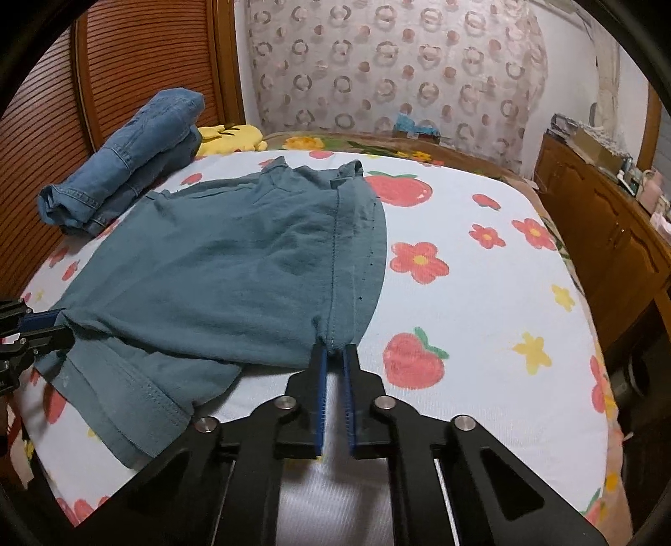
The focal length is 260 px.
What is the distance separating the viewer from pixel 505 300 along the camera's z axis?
0.555 feet

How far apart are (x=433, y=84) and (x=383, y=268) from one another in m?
1.90

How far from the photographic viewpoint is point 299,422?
76 millimetres

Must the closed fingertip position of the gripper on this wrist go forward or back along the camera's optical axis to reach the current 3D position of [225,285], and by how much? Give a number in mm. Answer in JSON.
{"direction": "forward", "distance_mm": 35}

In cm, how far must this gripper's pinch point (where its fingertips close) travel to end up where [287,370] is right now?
2.7

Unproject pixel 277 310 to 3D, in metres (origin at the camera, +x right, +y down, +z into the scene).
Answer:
(-0.029, 0.009, 0.153)

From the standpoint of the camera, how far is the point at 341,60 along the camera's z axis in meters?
1.36

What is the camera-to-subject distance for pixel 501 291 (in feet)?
0.57

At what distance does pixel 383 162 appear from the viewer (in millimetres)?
333

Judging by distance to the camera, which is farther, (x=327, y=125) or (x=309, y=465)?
(x=327, y=125)

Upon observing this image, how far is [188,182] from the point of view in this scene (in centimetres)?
31.2

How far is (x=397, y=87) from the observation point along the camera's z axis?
4.625 ft

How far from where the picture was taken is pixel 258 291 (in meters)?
0.16

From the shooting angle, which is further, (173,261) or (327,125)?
(327,125)

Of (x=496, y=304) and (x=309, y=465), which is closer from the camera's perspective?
(x=309, y=465)

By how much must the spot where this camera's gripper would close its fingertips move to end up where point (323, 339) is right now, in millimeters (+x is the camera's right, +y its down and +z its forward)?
(-4, -13, 7)

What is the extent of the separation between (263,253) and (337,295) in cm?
7.0

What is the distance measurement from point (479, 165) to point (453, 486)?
1402 mm

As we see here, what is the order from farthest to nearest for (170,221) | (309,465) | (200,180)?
(200,180)
(170,221)
(309,465)

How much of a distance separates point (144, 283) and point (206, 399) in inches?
4.32

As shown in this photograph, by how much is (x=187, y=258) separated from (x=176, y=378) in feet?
0.33

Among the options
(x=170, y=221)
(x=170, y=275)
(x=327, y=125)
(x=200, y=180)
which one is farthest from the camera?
(x=327, y=125)

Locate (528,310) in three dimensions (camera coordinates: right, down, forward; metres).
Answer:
(0.151, 0.013, 0.163)

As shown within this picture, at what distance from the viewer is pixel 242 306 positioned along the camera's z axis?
0.506 feet

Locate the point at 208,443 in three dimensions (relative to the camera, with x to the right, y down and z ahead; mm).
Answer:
(-33, 42, 62)

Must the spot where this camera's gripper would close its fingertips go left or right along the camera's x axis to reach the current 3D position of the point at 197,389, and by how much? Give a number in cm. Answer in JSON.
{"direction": "left", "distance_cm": 6.8}

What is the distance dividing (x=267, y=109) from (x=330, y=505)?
2.35 metres
